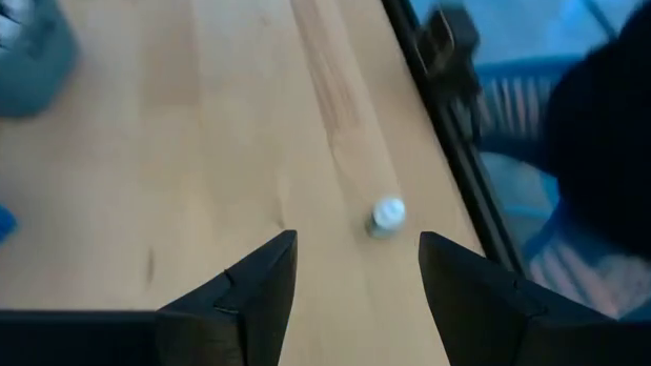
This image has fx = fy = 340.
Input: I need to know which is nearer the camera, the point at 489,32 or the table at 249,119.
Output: the table at 249,119
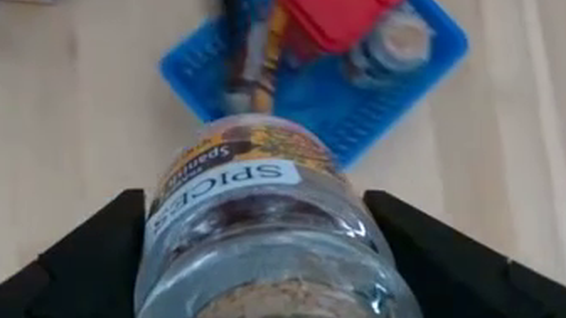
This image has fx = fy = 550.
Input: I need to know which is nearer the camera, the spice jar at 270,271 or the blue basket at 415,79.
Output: the spice jar
